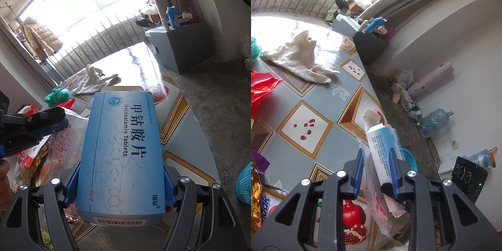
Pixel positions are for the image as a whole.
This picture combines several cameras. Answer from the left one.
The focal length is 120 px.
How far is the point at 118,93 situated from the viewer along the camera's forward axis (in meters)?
0.133

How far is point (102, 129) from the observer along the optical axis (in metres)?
0.106

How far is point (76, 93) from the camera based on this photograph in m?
0.344

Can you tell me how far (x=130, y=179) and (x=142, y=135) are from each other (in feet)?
0.127

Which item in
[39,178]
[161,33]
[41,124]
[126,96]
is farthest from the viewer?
[161,33]

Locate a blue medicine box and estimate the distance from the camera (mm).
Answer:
(124, 135), 103 mm

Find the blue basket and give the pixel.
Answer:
(245, 193)

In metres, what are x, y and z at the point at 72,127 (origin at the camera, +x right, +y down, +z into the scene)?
(-0.069, 0.003, 0.144)

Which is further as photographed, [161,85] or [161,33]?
[161,33]

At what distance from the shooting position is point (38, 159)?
202 millimetres

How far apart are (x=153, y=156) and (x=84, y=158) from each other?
0.057 m

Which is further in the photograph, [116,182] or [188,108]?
[188,108]

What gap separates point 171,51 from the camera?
30.26 inches

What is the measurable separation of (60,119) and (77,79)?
1.397 ft

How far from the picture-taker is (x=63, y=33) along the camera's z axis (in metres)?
1.537

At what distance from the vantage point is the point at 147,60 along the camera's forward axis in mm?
276

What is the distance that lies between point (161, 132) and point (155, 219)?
9.8 cm

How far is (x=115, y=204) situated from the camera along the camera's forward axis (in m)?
0.071

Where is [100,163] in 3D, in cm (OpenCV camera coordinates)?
(-1.9, 3.0, 8.9)

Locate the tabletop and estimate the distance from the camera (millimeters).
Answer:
(174, 139), 127 millimeters
